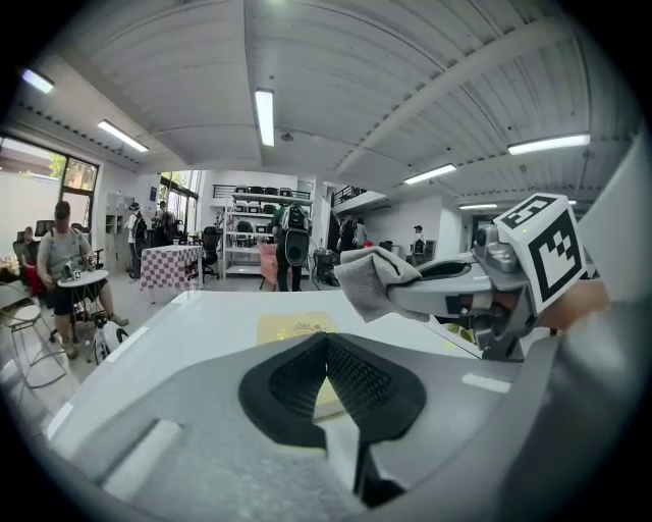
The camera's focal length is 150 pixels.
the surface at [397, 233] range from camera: 5.55 m
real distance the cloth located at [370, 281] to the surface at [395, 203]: 6.37 m
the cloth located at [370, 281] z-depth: 0.17 m
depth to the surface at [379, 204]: 5.83 m
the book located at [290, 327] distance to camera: 0.30 m
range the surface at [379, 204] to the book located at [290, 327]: 6.40 m
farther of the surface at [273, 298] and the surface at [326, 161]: the surface at [326, 161]
